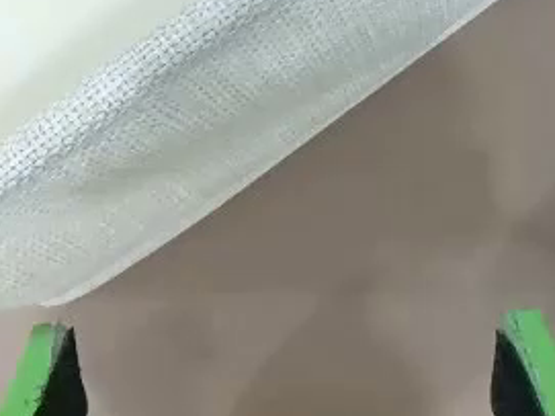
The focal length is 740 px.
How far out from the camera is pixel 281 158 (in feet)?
0.787

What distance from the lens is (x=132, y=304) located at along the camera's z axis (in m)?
0.249

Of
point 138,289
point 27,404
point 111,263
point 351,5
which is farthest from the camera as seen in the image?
point 138,289

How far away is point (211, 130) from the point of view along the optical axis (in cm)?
15.7

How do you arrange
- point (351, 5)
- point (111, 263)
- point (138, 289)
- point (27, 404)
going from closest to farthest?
point (27, 404)
point (351, 5)
point (111, 263)
point (138, 289)

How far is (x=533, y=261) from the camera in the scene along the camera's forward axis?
0.762ft

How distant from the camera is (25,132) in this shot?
11.2cm

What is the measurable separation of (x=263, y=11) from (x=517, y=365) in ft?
0.240

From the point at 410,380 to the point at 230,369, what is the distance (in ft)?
0.195

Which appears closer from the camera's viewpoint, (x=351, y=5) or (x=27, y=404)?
(x=27, y=404)

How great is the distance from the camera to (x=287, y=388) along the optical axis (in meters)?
0.242

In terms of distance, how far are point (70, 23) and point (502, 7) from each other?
0.151 metres

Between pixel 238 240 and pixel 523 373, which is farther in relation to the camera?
pixel 238 240

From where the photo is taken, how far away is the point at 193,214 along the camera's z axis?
9.17 inches

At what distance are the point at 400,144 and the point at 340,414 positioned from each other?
0.091 m

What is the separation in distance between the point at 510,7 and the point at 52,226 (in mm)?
166

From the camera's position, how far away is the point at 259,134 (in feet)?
0.614

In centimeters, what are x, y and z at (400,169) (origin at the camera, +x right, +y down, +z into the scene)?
(4.0, -1.2, 23.8)

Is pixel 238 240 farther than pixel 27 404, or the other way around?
pixel 238 240

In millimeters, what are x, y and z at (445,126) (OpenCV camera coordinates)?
(55, -26, 236)

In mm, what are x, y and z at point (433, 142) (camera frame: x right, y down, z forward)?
(50, -21, 237)

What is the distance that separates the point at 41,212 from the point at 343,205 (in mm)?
123

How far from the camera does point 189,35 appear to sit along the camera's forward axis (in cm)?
10.9
